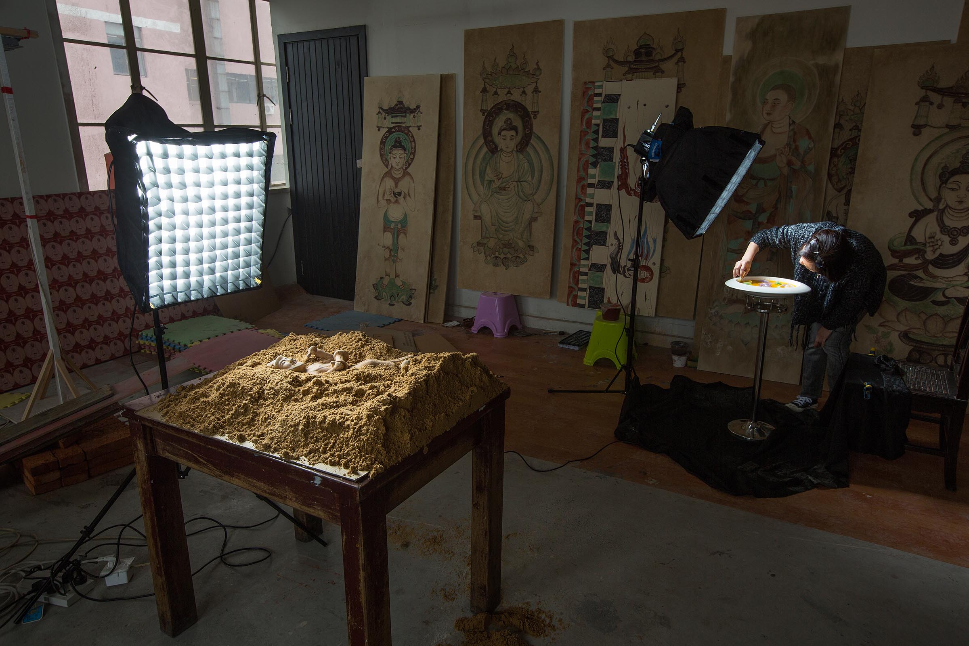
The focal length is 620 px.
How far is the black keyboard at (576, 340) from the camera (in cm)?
493.4
